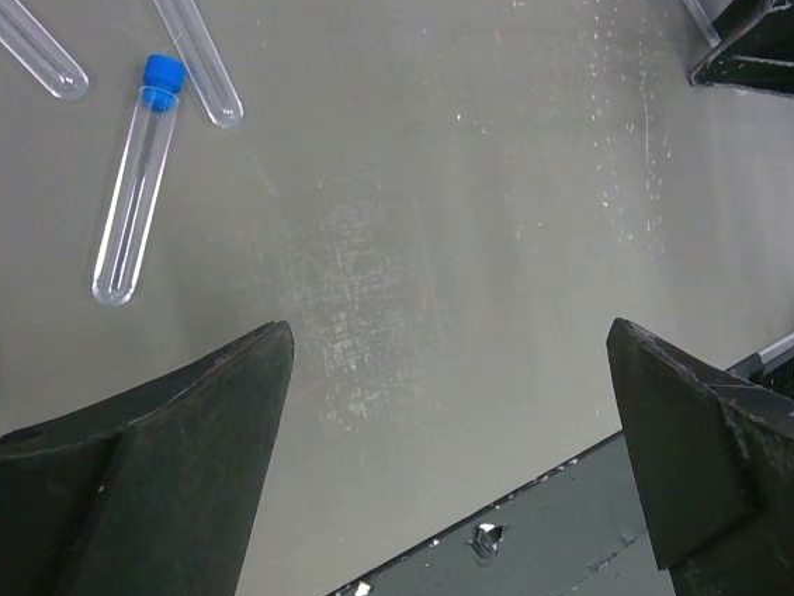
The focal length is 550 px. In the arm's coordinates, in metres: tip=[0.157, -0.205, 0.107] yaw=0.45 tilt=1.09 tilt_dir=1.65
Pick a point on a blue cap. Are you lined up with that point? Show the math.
Blue cap: pixel (163, 73)
Going straight down, the gripper lands at: (320, 331)
Offset right in the picture ≈ -0.065 m
Offset up in the picture ≈ 0.090 m
Picture right, in the arm's axes = (cos(yaw), sin(yaw)) = (cos(0.45), sin(0.45)) = (0.900, 0.435)
Picture up, in the arm's axes = (-sin(yaw), cos(yaw)) = (-0.435, 0.900)
Move = offset right * picture right + offset up * picture up = -0.065 * (0.900, 0.435) + 0.090 * (-0.435, 0.900) = (-0.098, 0.053) m
Target = tip + move = (0.157, -0.205) + (-0.098, 0.053) = (0.059, -0.152) m
Distance to move = sqrt((-0.098)^2 + 0.053^2) = 0.111 m
Lined up (within 0.02 m)? 0.111 >= 0.02, so no
